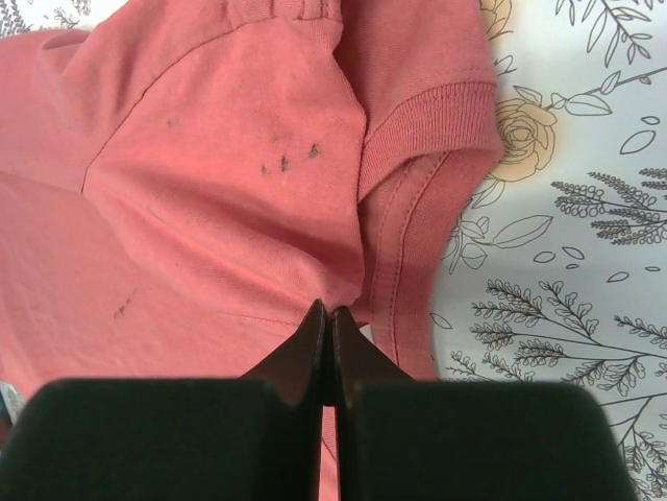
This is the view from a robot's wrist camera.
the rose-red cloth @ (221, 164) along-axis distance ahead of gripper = 8.2 cm
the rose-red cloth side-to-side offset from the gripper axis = left 5.4 cm
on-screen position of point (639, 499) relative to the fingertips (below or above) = below
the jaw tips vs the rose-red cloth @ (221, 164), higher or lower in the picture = lower
